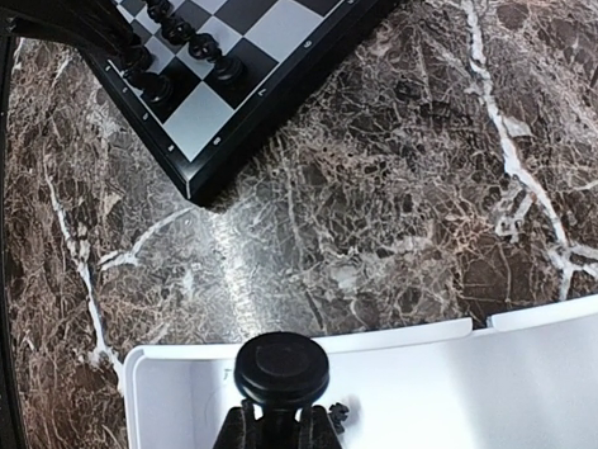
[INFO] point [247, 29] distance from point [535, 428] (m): 0.224
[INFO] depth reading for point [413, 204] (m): 0.176
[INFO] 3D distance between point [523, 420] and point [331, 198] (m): 0.122
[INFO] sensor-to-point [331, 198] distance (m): 0.190
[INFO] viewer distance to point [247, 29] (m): 0.210
